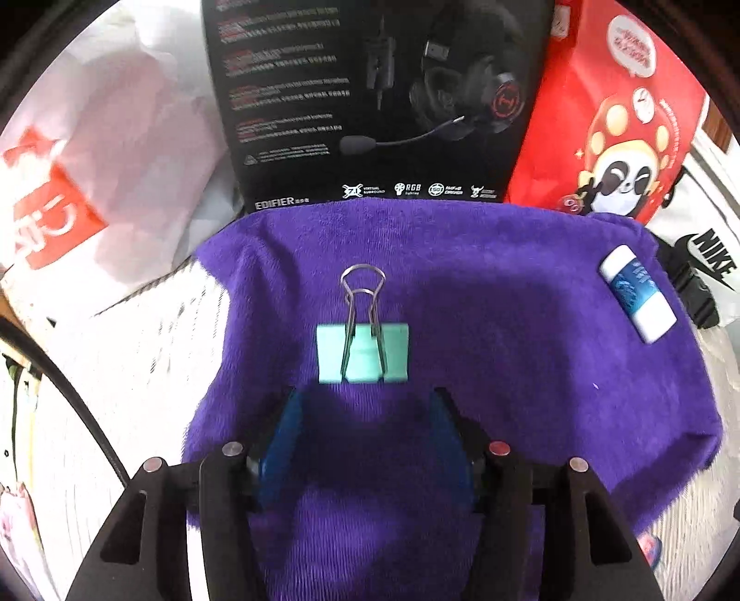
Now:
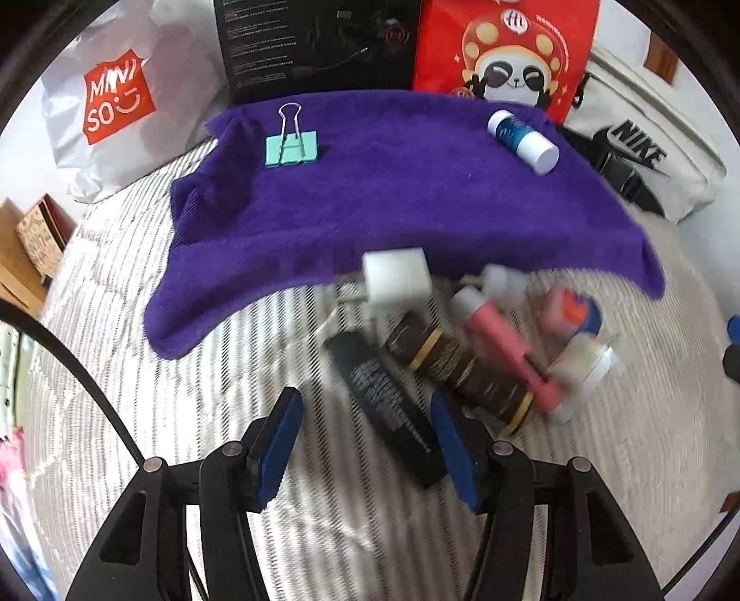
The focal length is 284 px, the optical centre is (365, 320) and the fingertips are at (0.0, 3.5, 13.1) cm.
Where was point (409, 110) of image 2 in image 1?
[518, 240]
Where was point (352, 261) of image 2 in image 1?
out of view
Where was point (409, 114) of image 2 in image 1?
[516, 244]
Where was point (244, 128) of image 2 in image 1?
[266, 277]
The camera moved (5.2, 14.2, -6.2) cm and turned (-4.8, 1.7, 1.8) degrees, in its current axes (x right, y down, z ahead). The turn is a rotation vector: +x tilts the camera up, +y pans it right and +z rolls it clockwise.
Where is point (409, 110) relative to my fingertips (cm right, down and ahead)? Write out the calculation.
In image 1: (518, 240)
Lens distortion: too large to triangulate
Depth ≈ 22.7 cm
Right of the camera ≈ 4.5 cm
Down from the camera ≈ -21.3 cm
From the fingertips = (right, down, depth) - fingertips = (4.5, -21.3, 22.7) - (0.0, 3.5, 13.1) = (4.5, -24.8, 9.6) cm
Would closing now pinch that exact spot? no
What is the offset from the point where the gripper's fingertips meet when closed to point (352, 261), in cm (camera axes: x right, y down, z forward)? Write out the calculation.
In image 1: out of view, so can't triangulate
Depth ≈ 13.6 cm
Right of the camera = (x - centre x) * depth / focal length = (352 - 365) * 13.6 / 284 = -0.6 cm
Down from the camera = (y - centre y) * depth / focal length = (261 - 320) * 13.6 / 284 = -2.8 cm
From the fingertips = (right, down, depth) - fingertips = (-0.6, -2.8, 13.6) - (0.0, 3.5, 13.1) = (-0.6, -6.3, 0.5) cm
Would closing now pinch that exact spot? no
